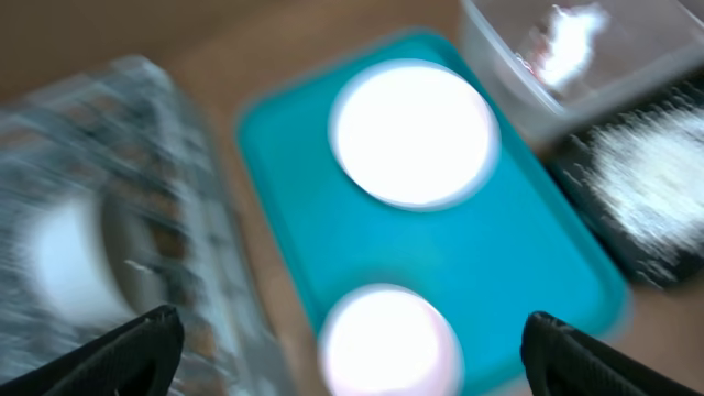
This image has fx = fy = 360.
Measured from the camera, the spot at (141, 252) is 40.8 centimetres away.
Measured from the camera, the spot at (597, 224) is 37.5 centimetres away.
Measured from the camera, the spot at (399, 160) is 42.4 centimetres away.
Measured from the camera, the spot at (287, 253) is 40.1 centimetres away.
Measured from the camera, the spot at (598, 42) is 46.2 centimetres away.
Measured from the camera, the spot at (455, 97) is 43.5 centimetres away.
